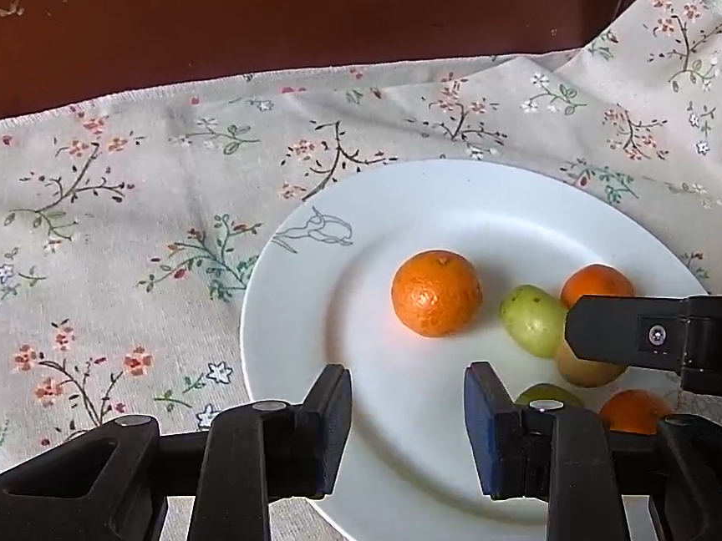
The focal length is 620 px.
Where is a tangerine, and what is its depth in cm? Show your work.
Location: (434, 287)
Endpoints: (395, 313), (475, 273)
Size in the image = √((475 - 395)² + (313 - 273)²) = 89 px
Physical size ≈ 3.3 cm
Distance = focal length × physical size / size in the image = 620 × 3.3 / 89 = 23.0 cm
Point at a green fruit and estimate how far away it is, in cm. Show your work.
Location: (532, 314)
Endpoints: (518, 345), (548, 293)
Size in the image = √((548 - 518)² + (345 - 293)²) = 60 px
Physical size ≈ 2.2 cm
Distance = focal length × physical size / size in the image = 620 × 2.2 / 60 = 22.7 cm
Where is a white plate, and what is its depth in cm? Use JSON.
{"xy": [318, 295], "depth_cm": 22.9}
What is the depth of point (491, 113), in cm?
36.0
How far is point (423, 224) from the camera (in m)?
0.273
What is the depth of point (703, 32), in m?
0.336
